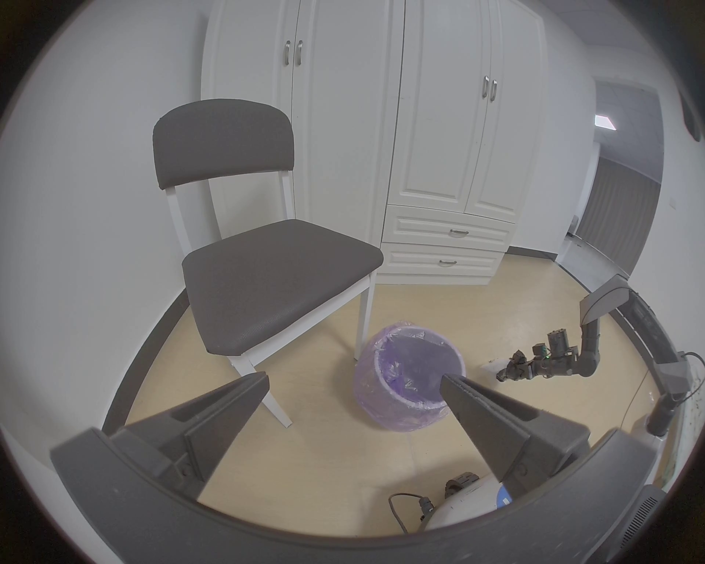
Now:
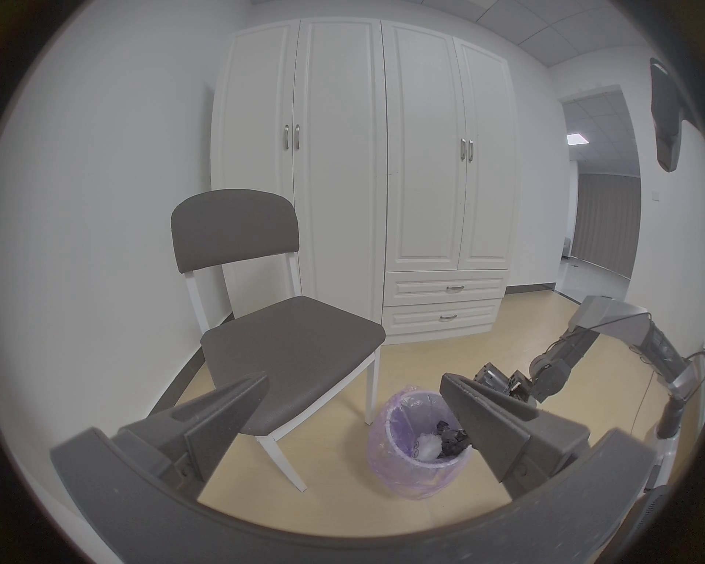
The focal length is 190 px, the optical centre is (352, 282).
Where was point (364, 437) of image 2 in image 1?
[352, 372]
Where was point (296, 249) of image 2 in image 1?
[291, 167]
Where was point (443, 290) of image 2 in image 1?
[446, 232]
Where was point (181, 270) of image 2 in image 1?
[161, 186]
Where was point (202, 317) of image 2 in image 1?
[185, 238]
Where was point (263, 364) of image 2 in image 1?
[243, 279]
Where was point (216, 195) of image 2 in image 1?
[205, 104]
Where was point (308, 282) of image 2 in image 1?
[303, 208]
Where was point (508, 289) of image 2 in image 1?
[511, 248]
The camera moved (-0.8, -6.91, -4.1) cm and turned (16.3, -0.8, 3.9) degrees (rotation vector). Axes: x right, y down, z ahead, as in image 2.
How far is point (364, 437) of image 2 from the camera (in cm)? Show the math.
Same point in image 1: (352, 372)
Lens distortion: too large to triangulate
Depth ≈ 56.6 cm
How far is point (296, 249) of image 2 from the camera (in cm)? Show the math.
Same point in image 1: (291, 167)
Lens distortion: too large to triangulate
Depth ≈ 65.0 cm
